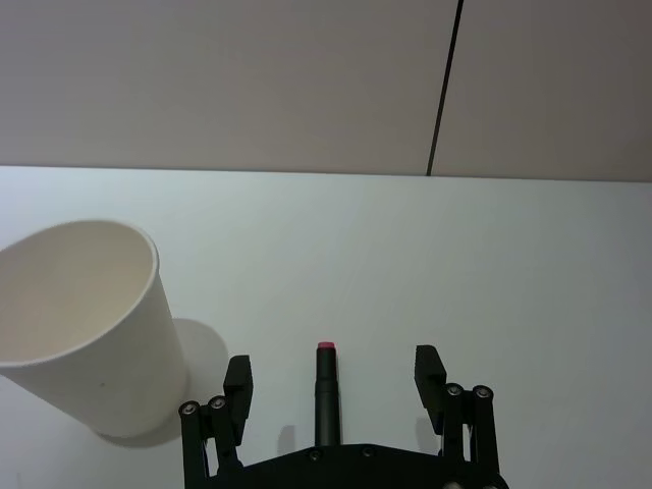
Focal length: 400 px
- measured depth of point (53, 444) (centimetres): 24.8
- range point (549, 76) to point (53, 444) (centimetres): 46.9
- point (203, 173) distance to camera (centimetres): 43.8
